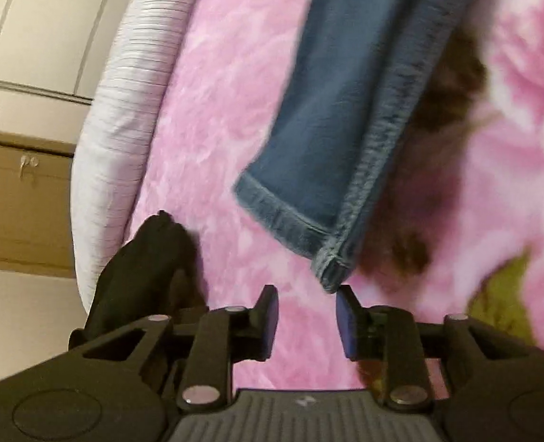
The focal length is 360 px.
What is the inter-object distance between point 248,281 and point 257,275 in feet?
0.044

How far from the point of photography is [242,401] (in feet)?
0.202

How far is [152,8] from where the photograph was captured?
0.595 metres

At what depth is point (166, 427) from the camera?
0.177ft

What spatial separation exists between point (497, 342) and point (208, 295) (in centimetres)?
30.3

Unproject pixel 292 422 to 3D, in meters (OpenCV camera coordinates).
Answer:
(0.003, 0.036, 0.056)

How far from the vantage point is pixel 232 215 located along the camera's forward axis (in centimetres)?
32.6

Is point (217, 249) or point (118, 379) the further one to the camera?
point (217, 249)

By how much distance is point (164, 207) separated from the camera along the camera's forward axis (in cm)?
49.7

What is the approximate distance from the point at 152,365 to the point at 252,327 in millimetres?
35

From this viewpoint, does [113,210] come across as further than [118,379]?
Yes

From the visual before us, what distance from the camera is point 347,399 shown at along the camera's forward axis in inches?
2.41

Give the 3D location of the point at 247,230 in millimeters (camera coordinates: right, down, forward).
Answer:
(-21, 8, 298)

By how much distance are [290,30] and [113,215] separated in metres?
0.443

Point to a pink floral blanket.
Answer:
(236,94)

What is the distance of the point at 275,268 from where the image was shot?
10.16 inches

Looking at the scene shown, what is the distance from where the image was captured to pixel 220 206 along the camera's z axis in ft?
1.151

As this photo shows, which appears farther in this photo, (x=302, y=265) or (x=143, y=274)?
(x=143, y=274)
